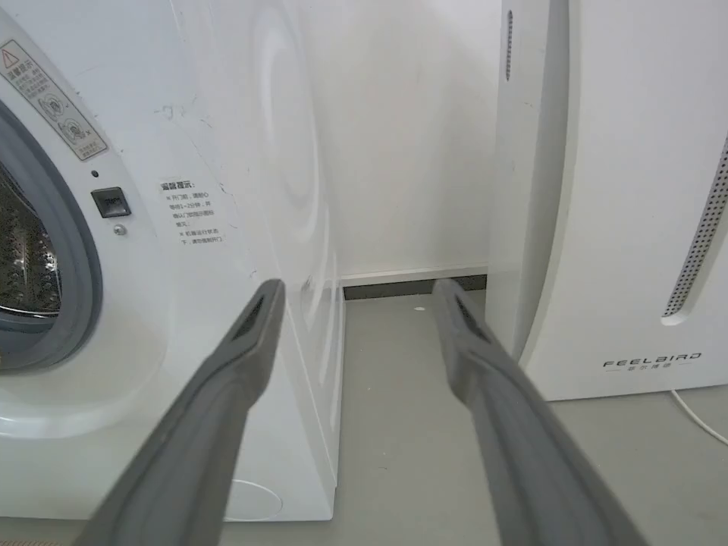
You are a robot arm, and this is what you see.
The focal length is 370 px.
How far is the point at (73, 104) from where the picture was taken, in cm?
~23.3 cm
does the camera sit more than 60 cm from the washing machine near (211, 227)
no
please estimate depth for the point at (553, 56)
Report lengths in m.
~0.374 m
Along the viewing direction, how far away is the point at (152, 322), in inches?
~13.1 in
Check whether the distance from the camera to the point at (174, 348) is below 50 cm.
yes
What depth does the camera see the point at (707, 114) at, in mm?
~358 mm
